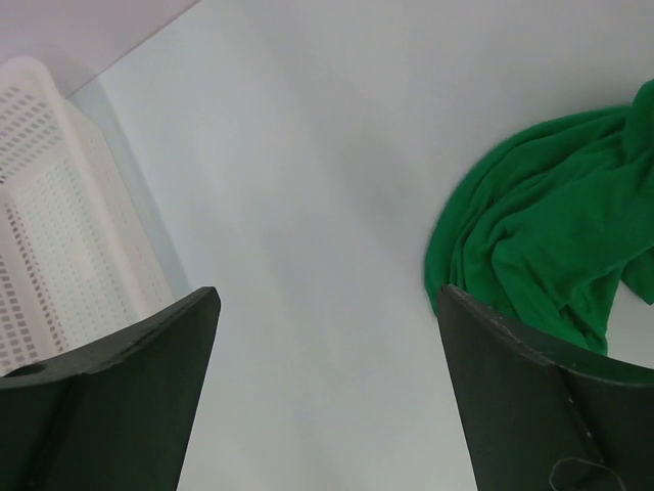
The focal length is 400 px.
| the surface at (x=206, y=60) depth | 46cm |
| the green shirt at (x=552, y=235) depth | 32cm |
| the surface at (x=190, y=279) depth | 45cm |
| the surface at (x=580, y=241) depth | 31cm |
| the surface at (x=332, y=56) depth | 42cm |
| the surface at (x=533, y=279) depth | 33cm |
